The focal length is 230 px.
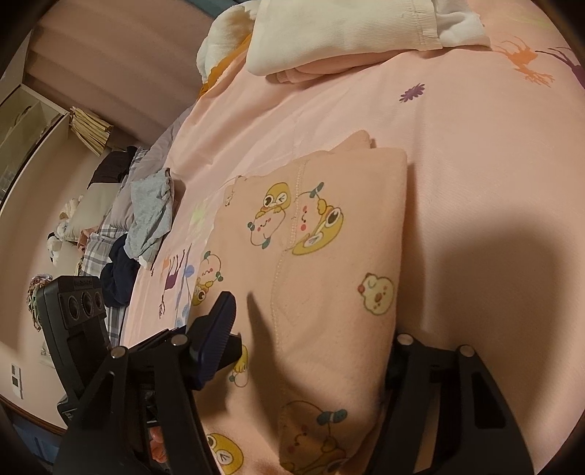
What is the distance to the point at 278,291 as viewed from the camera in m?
0.12

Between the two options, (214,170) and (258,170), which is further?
(214,170)

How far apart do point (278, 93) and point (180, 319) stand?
34.9 cm

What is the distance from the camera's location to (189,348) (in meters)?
0.07

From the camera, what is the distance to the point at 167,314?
30.5 cm

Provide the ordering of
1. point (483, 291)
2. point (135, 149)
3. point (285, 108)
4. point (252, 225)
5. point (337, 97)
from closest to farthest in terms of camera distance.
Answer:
point (483, 291) → point (252, 225) → point (337, 97) → point (285, 108) → point (135, 149)

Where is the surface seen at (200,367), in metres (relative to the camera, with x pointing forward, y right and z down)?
(0.067, -0.033, 0.046)

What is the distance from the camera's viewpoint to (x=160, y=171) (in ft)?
1.70

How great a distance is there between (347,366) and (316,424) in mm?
30

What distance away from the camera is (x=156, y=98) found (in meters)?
0.97

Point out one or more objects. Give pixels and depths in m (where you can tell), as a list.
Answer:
- open shelf [33,121]
- crumpled grey garment [150,208]: 0.521 m

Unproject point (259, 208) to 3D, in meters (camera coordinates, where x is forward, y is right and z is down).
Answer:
(0.166, -0.025, -0.024)

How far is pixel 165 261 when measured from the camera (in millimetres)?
422

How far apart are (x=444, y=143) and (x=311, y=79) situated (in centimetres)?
24.0

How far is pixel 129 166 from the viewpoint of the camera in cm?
103.7

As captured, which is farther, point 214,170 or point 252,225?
point 214,170

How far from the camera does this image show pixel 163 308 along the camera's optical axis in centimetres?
32.4
